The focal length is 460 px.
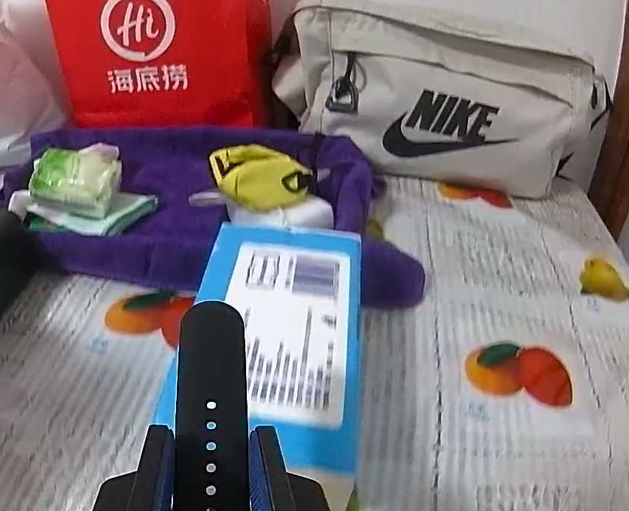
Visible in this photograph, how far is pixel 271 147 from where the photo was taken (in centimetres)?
47.3

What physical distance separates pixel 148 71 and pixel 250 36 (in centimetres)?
11.6

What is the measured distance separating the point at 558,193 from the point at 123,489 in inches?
22.29

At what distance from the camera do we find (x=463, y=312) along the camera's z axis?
32.8cm

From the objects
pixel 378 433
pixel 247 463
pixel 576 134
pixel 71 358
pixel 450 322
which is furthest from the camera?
pixel 576 134

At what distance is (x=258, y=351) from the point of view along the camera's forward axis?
0.686ft

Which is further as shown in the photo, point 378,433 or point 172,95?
point 172,95

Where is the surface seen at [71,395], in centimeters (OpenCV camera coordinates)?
(-14.6, 8.4, 24.4)

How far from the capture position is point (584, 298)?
1.159ft

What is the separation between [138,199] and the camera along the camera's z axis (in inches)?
15.60

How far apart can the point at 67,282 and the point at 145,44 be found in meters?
0.27

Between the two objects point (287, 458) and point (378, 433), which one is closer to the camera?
point (287, 458)

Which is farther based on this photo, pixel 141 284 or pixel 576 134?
pixel 576 134

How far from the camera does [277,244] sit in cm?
27.2

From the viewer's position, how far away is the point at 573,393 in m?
0.27

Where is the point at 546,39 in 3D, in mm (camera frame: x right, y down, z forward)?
(263, -237, 420)

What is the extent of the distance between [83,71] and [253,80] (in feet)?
0.65

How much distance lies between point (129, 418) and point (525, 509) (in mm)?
232

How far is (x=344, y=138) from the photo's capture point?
1.499 ft

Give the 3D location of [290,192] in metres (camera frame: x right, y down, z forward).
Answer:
(-0.017, -0.046, 0.339)

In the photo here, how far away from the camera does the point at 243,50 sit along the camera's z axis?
0.44 m

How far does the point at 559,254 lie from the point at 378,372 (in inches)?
9.69

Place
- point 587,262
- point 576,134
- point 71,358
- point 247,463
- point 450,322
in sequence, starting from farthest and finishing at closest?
1. point 576,134
2. point 587,262
3. point 450,322
4. point 71,358
5. point 247,463
